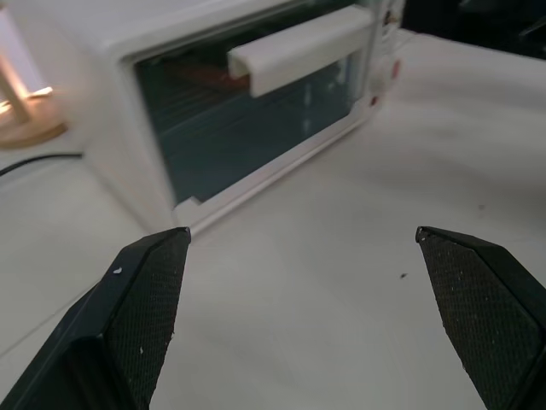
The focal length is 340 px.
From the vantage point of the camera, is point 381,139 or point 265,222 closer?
point 265,222

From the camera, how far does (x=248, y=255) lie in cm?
30.0

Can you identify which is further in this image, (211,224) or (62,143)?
(62,143)

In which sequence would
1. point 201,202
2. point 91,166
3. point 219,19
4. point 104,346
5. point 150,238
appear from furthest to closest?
point 91,166
point 201,202
point 219,19
point 150,238
point 104,346

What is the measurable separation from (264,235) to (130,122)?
154mm

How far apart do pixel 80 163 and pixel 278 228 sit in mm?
264

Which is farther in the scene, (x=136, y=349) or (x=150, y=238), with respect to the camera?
(x=150, y=238)

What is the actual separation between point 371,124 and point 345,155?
7.3 centimetres

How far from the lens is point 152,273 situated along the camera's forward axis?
76 mm

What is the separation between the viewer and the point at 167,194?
27.2 cm

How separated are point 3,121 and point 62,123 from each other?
0.084 metres

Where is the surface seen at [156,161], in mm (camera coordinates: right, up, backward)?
(-87, 34, -251)

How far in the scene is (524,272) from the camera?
0.228 ft

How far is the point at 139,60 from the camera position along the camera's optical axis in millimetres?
196

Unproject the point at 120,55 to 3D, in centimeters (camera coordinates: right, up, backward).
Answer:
(-8.4, 8.4, -18.3)

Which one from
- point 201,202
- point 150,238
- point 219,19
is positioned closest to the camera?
point 150,238

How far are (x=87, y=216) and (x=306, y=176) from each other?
233 mm

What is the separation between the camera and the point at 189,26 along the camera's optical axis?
0.198m

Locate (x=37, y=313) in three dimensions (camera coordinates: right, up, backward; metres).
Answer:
(-0.191, -0.087, -0.269)

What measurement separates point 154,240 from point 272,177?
25.7 centimetres

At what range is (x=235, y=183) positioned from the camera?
0.314m

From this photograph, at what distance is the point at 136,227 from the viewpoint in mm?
326

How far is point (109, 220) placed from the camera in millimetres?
335
